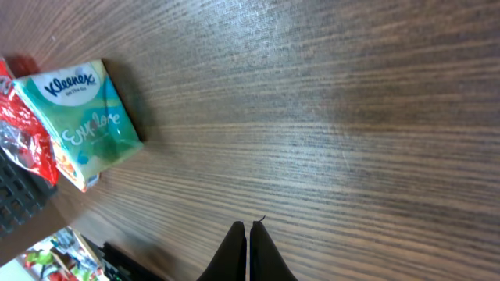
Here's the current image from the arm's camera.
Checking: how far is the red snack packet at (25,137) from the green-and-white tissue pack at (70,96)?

Just about 8.8 in.

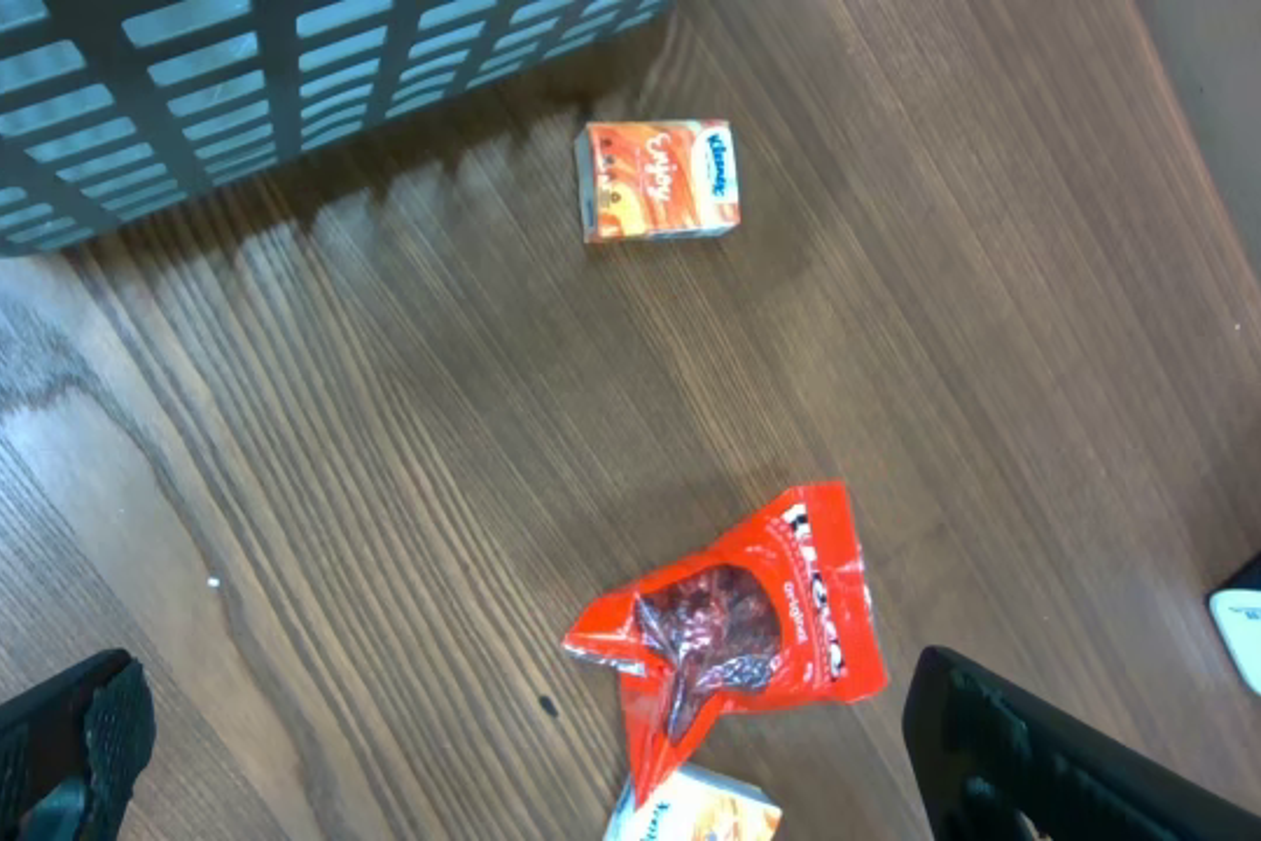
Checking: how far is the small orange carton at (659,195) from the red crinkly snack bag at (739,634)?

Just about 8.2 in.

